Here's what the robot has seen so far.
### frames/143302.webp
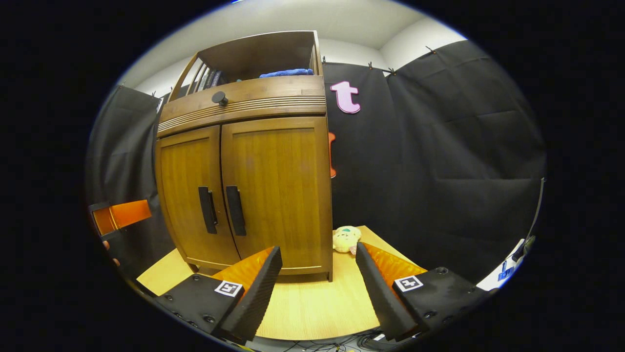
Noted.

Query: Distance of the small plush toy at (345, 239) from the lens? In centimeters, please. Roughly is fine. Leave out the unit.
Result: 72
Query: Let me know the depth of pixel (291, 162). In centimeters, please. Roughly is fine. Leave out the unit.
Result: 38
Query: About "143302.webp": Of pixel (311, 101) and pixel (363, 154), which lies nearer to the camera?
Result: pixel (311, 101)
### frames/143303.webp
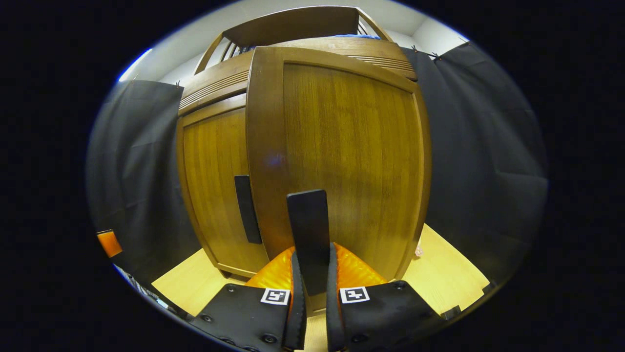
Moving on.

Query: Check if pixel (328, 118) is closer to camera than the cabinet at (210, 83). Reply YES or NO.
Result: YES
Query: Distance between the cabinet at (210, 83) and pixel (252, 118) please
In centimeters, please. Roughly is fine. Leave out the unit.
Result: 31
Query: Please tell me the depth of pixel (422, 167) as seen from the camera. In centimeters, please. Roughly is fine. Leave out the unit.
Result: 22
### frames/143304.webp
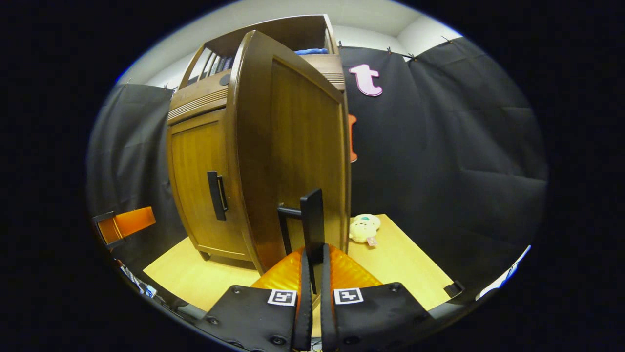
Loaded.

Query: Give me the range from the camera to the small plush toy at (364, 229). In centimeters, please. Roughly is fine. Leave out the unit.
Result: 69
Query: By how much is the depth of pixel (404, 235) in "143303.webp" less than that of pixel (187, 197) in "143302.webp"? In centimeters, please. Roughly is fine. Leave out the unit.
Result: 11
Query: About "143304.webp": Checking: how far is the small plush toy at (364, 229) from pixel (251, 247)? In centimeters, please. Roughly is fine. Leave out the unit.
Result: 67
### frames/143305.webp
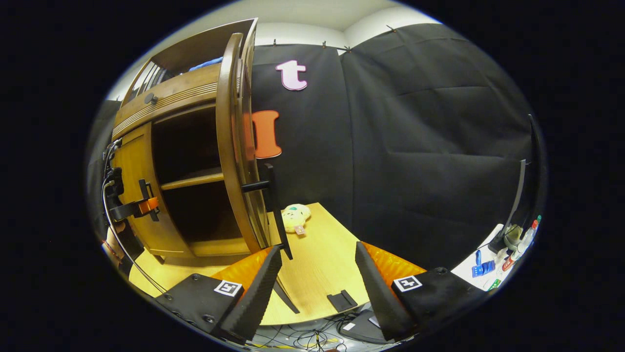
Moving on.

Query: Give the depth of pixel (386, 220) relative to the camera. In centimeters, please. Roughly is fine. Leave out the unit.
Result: 88
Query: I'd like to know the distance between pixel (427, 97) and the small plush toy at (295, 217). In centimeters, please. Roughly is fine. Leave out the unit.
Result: 96
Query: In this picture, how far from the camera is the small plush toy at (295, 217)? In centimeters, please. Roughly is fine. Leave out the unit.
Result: 77
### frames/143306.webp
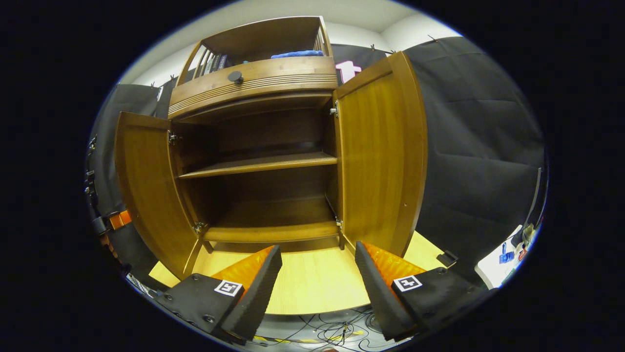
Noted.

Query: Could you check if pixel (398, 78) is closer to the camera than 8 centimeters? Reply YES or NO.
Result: NO
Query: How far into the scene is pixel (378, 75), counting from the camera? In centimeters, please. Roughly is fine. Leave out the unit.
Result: 19
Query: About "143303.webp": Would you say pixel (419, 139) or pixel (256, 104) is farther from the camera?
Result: pixel (419, 139)
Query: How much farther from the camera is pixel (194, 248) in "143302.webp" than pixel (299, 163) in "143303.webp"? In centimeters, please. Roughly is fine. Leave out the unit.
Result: 24
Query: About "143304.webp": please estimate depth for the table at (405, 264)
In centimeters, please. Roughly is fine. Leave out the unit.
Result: 45
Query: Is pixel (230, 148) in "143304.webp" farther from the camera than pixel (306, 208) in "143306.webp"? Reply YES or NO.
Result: NO
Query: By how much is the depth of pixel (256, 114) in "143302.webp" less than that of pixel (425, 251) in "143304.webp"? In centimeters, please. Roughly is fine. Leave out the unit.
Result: 45
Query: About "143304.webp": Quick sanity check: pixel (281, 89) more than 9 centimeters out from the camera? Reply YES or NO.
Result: YES
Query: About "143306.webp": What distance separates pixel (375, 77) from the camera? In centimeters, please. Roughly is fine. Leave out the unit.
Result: 20
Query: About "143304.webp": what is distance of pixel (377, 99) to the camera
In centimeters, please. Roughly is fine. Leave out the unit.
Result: 84
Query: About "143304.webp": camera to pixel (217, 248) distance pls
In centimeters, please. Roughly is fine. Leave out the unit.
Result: 44
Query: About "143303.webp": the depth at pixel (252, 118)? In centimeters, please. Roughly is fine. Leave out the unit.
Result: 13
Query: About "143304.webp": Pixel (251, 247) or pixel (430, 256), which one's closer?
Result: pixel (251, 247)
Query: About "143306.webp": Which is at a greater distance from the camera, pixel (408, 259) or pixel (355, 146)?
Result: pixel (408, 259)
